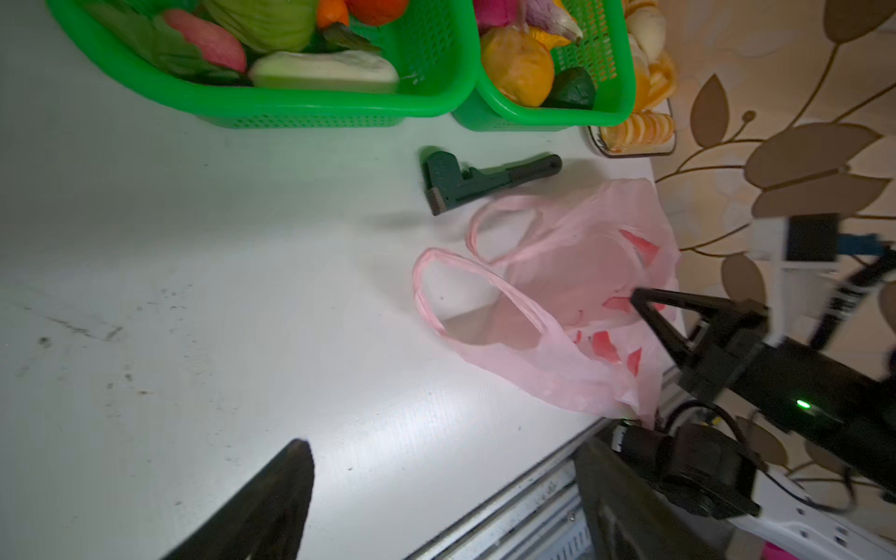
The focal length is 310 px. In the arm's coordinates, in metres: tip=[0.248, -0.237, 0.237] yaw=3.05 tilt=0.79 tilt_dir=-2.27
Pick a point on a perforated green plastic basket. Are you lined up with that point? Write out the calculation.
Perforated green plastic basket: at (430, 43)
Spot straight below the gripper: (321, 376)
Gap right in the image ~ 0.071 m
Gap up in the image ~ 0.293 m
Image right, in the arm's axes = (cos(yaw), sin(yaw)) = (cos(3.05), sin(3.05)) = (-0.996, 0.091)
Image up, in the arm's axes = (-sin(yaw), cos(yaw)) = (-0.091, -0.996)
Move = gap right * image right + gap up * image up = 0.071 * (-0.996, 0.091) + 0.293 * (-0.091, -0.996) = (-0.097, -0.285) m
New position = tip + move = (0.248, -0.237) + (-0.097, -0.285) = (0.151, -0.522) m
Distance to move = sqrt((-0.097)**2 + (-0.285)**2) = 0.301 m
Lined up (within 0.02 m)? 0.301 >= 0.02, so no
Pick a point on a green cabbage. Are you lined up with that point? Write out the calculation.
Green cabbage: at (272, 26)
Spot straight below the gripper: (321, 376)
Gap right in the image ~ -0.059 m
Gap up in the image ~ 0.248 m
Image right, in the arm's axes = (cos(yaw), sin(yaw)) = (cos(3.05), sin(3.05)) = (-0.996, 0.091)
Image up, in the arm's axes = (-sin(yaw), cos(yaw)) = (-0.091, -0.996)
Move = gap right * image right + gap up * image up = -0.059 * (-0.996, 0.091) + 0.248 * (-0.091, -0.996) = (0.036, -0.252) m
New position = tip + move = (0.248, -0.237) + (0.036, -0.252) = (0.284, -0.489) m
Distance to move = sqrt(0.036**2 + (-0.252)**2) = 0.255 m
Lined up (within 0.02 m)? 0.255 >= 0.02, so no
